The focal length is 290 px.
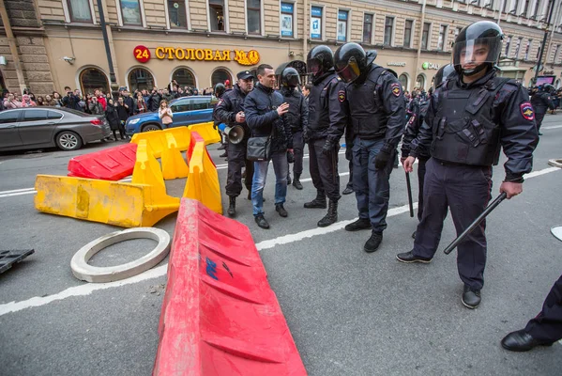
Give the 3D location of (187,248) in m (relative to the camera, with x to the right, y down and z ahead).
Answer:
(-0.68, 0.44, 2.11)

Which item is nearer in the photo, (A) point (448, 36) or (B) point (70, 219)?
(B) point (70, 219)

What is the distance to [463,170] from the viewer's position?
7.51ft

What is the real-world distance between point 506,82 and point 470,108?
272mm

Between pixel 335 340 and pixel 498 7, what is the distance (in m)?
41.3

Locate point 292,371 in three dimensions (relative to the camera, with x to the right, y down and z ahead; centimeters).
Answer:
(6, 105, 167)

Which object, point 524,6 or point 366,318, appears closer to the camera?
point 366,318

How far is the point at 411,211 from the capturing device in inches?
149

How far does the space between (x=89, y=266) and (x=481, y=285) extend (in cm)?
355

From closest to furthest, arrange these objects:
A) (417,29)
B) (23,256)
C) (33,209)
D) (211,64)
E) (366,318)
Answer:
(366,318) < (23,256) < (33,209) < (211,64) < (417,29)

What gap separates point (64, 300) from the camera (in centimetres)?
254

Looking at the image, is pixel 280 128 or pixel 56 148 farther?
pixel 56 148

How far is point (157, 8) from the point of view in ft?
53.1

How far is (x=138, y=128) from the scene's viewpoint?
1092 cm

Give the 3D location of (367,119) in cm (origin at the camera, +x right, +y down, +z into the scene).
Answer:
(94, -74, 318)

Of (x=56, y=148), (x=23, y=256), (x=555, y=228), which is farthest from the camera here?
(x=56, y=148)

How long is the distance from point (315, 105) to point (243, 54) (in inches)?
661

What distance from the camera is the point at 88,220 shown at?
162 inches

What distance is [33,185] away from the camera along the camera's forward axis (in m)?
5.93

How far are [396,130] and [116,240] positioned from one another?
3.37 meters

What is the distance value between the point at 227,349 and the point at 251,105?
114 inches

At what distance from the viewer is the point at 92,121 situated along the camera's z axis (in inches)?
390

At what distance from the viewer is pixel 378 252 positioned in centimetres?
321
